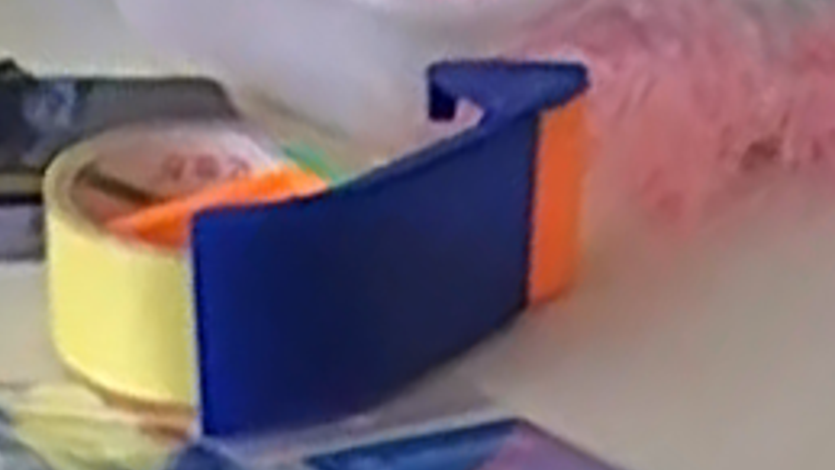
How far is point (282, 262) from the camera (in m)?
0.556
